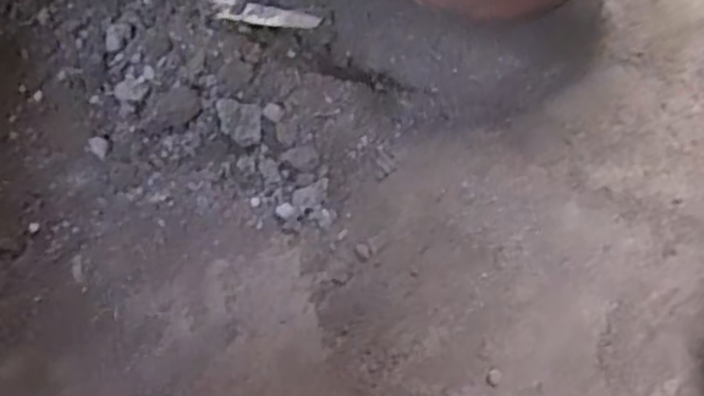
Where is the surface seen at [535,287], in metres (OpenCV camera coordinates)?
(0.126, 0.062, 0.498)

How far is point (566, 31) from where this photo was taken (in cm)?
59.4

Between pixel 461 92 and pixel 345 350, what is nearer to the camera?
pixel 345 350

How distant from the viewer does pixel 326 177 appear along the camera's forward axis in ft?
1.694

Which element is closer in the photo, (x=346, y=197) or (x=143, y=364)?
(x=143, y=364)

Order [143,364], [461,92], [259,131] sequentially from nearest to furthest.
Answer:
1. [143,364]
2. [259,131]
3. [461,92]

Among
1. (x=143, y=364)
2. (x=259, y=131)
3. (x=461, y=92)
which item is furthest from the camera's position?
(x=461, y=92)

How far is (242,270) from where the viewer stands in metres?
0.497

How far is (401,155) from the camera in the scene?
53.6 centimetres

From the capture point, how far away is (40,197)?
0.495 metres

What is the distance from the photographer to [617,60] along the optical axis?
1.900 feet

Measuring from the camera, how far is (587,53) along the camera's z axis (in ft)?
1.914

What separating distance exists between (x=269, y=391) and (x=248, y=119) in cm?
18.7

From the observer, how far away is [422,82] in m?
0.565

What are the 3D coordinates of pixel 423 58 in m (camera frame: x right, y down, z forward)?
(0.057, -0.112, 0.577)

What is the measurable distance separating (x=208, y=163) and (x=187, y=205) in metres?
0.034

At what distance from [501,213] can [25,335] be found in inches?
13.12

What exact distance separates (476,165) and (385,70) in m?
0.106

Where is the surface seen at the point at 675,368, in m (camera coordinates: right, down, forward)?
(0.211, 0.112, 0.478)

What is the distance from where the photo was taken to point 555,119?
55.1 cm

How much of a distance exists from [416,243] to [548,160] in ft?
0.384

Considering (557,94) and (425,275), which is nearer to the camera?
(425,275)

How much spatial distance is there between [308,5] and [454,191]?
199 mm
